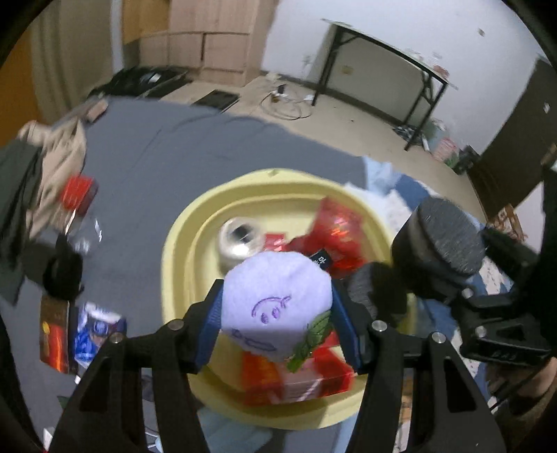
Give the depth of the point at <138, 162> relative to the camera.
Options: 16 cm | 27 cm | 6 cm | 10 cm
27 cm
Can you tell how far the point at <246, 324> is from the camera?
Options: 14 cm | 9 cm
9 cm
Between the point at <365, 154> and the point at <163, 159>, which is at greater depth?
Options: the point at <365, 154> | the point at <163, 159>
the point at <365, 154>
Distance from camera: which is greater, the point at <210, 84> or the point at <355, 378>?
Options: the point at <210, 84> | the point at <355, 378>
the point at <210, 84>
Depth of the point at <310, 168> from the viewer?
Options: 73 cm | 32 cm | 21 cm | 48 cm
32 cm
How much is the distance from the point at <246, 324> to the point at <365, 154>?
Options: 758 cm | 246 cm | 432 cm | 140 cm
140 cm
